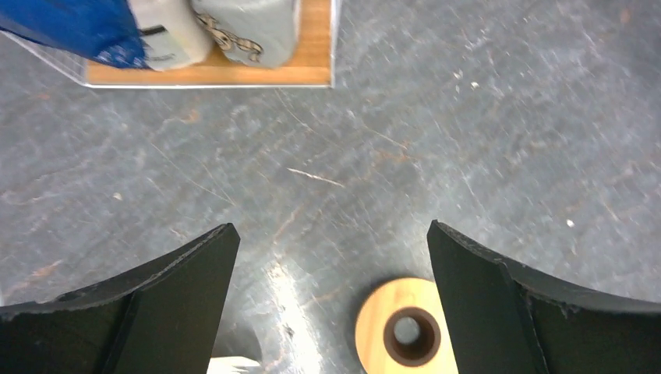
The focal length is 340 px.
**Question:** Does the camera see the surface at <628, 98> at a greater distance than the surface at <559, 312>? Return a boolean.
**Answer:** true

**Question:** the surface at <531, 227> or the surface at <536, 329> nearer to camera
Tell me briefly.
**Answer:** The surface at <536, 329>, I think.

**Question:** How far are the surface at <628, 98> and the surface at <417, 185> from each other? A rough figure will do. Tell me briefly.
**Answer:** ~30 centimeters

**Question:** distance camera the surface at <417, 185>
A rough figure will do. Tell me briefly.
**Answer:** Approximately 40 centimeters.

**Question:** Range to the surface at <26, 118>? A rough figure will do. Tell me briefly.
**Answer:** I'd say 40 centimeters.

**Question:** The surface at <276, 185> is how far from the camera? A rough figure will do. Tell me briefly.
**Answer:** The camera is 40 centimeters from the surface at <276, 185>.

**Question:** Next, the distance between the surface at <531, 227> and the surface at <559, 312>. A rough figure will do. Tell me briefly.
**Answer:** My estimate is 39 centimeters.

